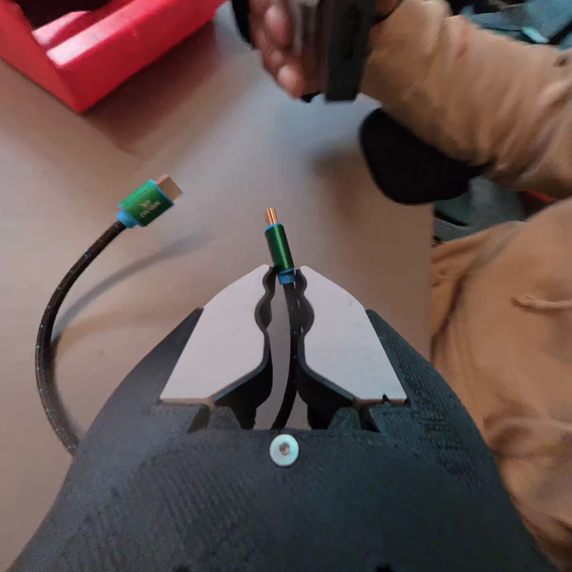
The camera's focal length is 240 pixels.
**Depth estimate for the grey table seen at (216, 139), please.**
23.4 cm.

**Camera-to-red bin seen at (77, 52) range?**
15.5 cm.

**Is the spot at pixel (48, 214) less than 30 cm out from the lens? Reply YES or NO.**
YES.

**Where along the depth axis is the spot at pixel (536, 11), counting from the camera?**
219.1 cm.

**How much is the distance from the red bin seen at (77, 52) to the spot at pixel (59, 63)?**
1.4 cm.

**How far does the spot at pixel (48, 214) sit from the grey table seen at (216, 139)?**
15.2 cm.

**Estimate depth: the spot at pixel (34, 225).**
17.6 cm.

